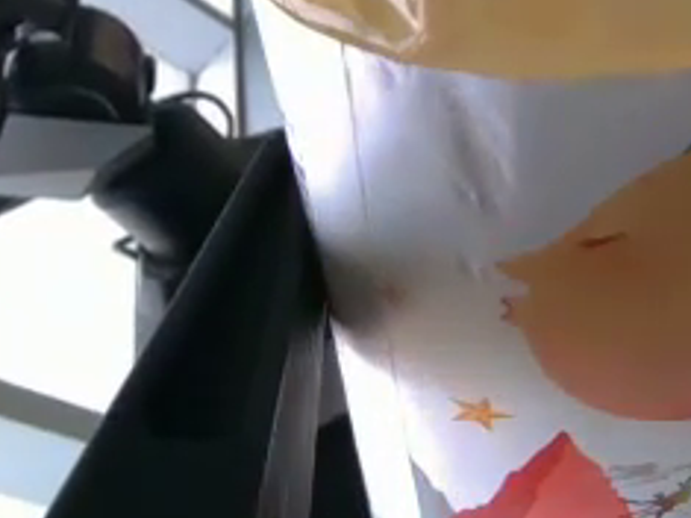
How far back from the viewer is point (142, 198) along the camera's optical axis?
583 mm

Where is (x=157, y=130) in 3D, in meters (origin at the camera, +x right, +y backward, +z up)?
(-0.107, -0.572, 0.076)

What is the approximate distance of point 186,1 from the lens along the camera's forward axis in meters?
3.02

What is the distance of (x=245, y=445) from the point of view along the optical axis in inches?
3.67

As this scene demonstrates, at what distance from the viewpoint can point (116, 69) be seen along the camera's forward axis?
1.813 feet

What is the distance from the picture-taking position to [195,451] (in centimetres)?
9.2

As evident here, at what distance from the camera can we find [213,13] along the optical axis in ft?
10.24

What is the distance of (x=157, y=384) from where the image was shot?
0.10m

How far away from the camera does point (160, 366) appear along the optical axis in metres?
0.10

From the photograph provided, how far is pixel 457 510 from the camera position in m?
0.13
